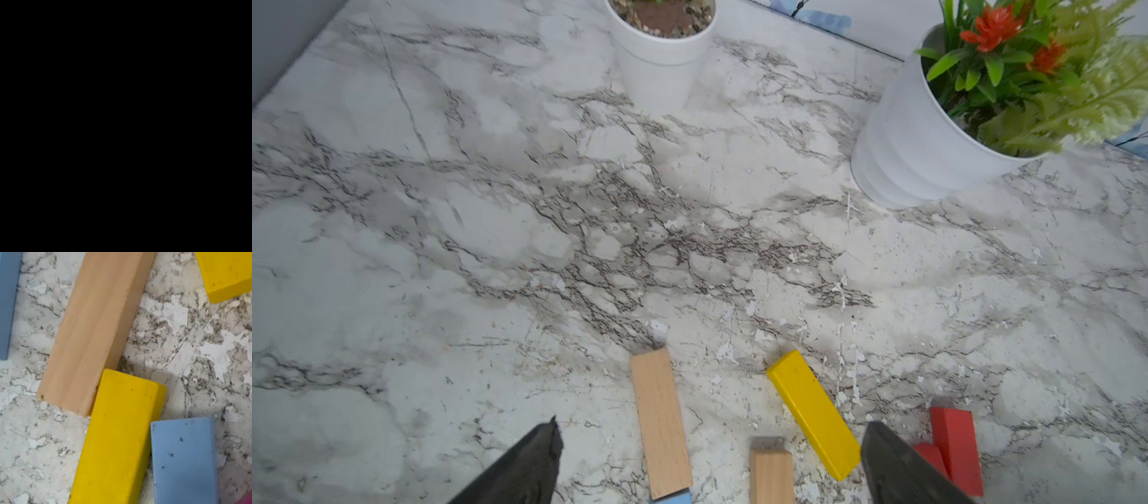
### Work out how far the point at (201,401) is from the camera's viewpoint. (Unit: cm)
15 cm

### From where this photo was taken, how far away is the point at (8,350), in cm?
20 cm

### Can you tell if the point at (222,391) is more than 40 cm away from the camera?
nope

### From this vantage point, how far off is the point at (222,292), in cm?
14 cm

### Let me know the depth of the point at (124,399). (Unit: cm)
15 cm

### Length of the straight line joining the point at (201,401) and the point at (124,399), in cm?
4 cm

